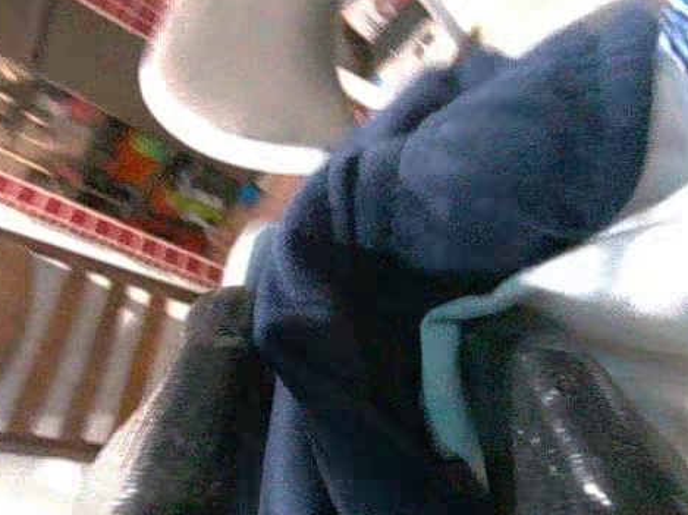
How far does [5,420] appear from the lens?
0.907 metres

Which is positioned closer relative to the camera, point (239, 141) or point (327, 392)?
point (327, 392)

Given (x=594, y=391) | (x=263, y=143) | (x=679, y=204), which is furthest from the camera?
(x=263, y=143)

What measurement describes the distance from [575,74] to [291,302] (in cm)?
5.5

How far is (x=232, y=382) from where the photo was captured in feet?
0.229

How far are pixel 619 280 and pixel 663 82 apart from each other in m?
0.029

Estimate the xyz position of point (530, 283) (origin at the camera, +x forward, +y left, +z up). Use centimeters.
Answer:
(9.0, -2.8, -0.4)

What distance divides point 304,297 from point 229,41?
1.907ft

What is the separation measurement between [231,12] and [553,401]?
66.3 centimetres

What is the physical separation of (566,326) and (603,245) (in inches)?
0.52

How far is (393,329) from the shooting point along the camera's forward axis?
0.092 meters

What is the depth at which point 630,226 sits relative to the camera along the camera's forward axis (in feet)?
0.293

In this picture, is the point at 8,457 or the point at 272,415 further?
the point at 8,457

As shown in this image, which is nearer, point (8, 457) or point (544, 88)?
point (544, 88)

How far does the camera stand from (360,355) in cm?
8.6

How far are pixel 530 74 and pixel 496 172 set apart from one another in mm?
19

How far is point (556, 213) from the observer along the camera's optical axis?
0.087m

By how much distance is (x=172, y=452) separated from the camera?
0.059m

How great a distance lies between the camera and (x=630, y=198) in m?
0.086

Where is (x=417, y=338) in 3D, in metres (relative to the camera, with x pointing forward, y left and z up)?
(0.092, -0.011, -0.013)

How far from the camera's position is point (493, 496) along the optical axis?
3.24 inches

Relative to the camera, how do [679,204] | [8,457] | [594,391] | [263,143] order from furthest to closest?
1. [8,457]
2. [263,143]
3. [679,204]
4. [594,391]

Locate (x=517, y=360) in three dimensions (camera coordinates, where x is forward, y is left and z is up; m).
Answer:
(0.077, -0.023, -0.013)
